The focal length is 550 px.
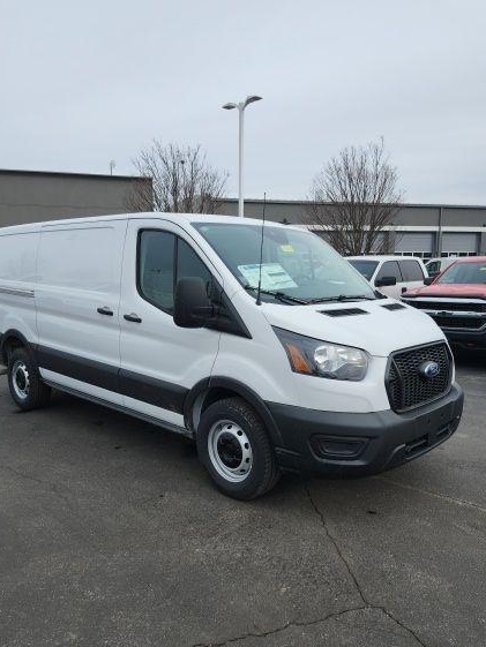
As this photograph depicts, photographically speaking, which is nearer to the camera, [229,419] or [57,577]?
[57,577]

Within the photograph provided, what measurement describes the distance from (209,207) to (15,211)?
16.2 metres

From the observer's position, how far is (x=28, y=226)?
246 inches

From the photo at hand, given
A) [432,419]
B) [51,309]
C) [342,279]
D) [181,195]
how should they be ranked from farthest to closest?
[181,195], [51,309], [342,279], [432,419]

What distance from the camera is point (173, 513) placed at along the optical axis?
3.81m

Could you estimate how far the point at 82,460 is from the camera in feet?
15.8

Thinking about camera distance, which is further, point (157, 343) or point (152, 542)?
point (157, 343)

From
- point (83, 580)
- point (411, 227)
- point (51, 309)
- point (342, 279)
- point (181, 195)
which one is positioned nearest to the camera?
point (83, 580)

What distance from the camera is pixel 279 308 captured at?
3.77 meters

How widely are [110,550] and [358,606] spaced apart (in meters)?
1.51

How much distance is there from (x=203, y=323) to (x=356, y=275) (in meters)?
1.74

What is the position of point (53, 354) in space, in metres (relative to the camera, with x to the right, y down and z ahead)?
(-1.99, 0.33, 5.71)

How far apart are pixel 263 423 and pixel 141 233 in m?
2.00

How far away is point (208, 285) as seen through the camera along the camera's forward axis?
13.4ft

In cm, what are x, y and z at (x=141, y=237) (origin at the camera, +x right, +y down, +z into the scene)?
(-87, -74, 469)

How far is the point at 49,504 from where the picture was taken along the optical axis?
3.95 metres

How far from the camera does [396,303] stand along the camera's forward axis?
4.60 m

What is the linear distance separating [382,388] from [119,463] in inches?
96.9

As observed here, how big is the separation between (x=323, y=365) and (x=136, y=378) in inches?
72.7

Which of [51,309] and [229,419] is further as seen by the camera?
[51,309]

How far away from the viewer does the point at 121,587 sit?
296cm

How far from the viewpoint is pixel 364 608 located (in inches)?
111

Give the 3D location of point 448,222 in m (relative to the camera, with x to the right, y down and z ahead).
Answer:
(16.73, -8.27, 44.87)
